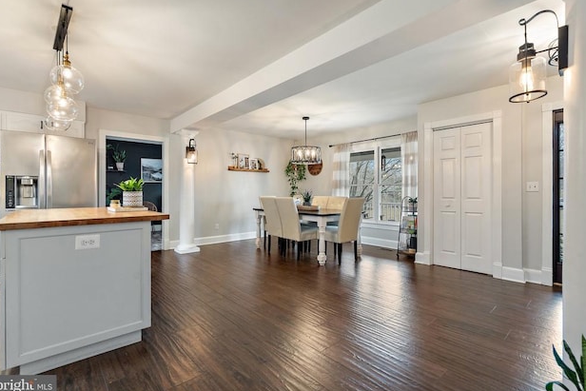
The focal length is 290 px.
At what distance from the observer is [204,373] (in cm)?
173

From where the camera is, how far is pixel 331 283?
3446mm

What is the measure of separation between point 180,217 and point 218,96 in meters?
2.59

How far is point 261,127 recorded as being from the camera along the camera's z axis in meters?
5.97

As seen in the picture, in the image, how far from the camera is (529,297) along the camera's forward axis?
9.81 ft

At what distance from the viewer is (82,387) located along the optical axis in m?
1.61

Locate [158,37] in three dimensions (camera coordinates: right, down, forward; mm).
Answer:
(-1182, -1388, 2534)

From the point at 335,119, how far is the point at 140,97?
322 cm

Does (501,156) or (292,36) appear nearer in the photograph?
(292,36)

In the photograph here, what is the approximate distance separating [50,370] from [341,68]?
9.76ft

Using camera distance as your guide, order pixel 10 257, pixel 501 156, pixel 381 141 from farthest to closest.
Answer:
pixel 381 141, pixel 501 156, pixel 10 257

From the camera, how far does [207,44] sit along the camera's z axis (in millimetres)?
2660

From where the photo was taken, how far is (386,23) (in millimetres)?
1964

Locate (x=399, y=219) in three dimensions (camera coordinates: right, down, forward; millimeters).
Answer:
(2073, 463, 5626)

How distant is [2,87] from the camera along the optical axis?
12.5 ft

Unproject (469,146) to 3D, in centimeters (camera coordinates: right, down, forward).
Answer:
(245, -68, 399)

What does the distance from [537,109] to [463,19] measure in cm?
255

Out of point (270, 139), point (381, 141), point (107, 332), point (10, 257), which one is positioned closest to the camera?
point (10, 257)

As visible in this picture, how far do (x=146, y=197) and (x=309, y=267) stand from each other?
16.3ft

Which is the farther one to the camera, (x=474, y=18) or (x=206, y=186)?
(x=206, y=186)

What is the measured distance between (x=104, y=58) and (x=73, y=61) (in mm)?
349

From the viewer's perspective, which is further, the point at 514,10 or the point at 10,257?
the point at 514,10

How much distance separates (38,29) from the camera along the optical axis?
2.42 m
